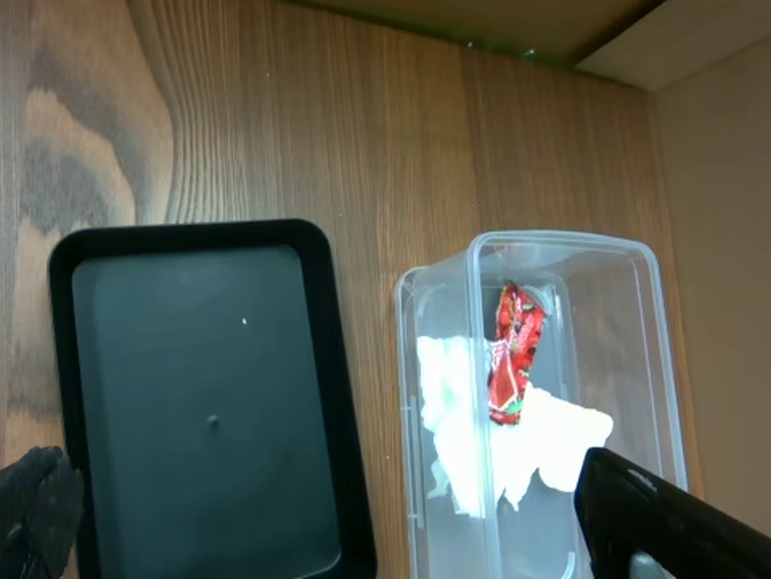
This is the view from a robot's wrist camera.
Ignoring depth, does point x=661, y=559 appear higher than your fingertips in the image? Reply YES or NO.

NO

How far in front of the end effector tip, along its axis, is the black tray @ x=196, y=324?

about 25.8 cm

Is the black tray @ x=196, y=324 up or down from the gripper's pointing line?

down

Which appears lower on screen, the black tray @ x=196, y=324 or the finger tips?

the finger tips

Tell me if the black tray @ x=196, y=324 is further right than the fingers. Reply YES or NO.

NO

